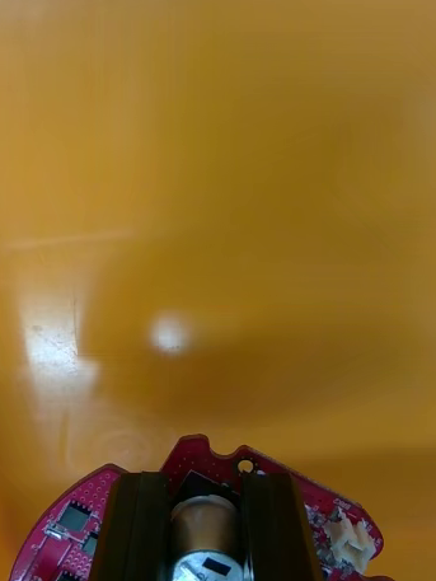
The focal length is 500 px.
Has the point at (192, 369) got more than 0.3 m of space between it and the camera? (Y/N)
N
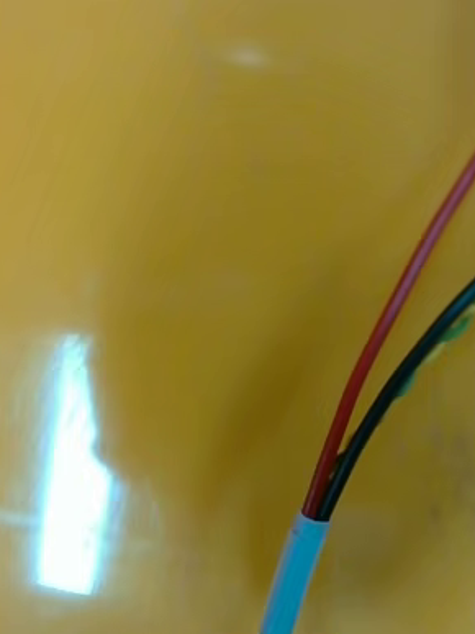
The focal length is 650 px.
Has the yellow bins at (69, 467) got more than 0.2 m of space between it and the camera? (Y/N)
N
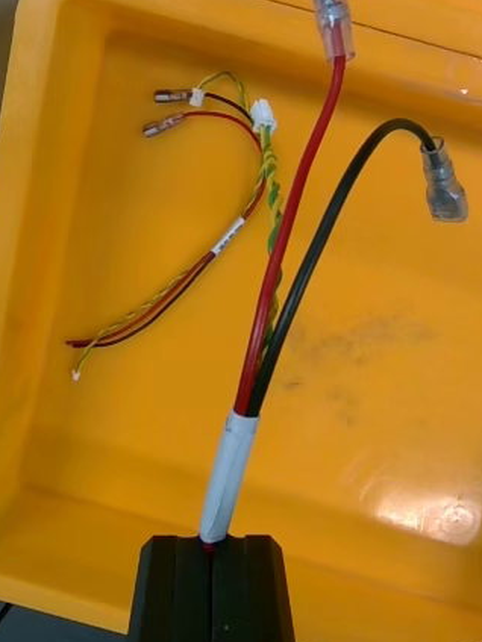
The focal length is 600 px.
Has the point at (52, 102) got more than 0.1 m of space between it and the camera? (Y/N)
Y
